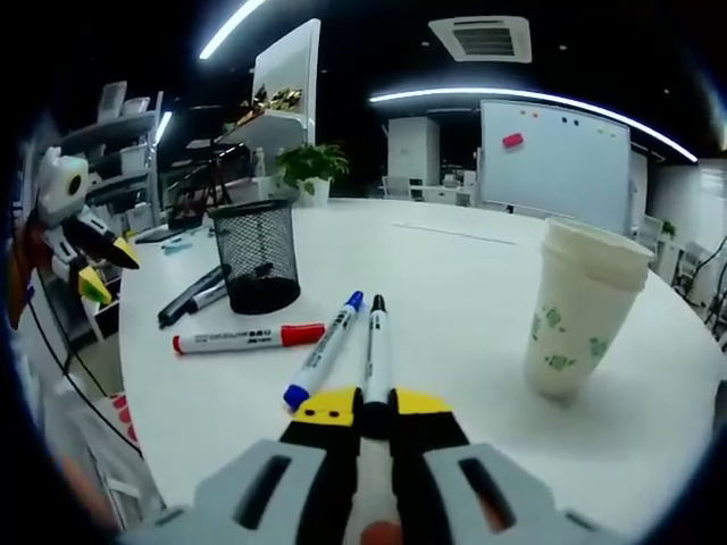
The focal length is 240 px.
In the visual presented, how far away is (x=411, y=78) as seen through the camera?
111.85 inches

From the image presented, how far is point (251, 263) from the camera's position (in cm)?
18.8

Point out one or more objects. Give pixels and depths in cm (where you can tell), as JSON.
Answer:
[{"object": "blue marker", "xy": [325, 363], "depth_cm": 13.9}, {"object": "grey laser pointer", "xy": [184, 295], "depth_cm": 20.7}, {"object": "red marker", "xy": [244, 337], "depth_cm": 15.5}, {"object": "black mesh pen holder", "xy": [259, 256]}]

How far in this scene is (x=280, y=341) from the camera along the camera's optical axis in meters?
0.16

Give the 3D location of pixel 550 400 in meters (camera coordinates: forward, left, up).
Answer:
(0.102, -0.110, -0.079)

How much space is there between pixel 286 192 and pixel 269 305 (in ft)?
3.30

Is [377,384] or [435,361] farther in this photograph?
[435,361]

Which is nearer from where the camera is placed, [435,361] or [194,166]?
[435,361]

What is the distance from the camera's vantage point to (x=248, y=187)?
1079 millimetres

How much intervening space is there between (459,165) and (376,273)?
5.94 metres

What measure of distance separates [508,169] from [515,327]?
1173 mm

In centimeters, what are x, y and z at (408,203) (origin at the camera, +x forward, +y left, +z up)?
(105.3, -15.8, 31.5)

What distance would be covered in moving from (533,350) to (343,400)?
0.380ft

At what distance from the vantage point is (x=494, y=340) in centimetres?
16.7

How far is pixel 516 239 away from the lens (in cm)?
48.2

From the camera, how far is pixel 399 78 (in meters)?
2.88

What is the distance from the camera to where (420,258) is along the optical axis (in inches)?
13.85
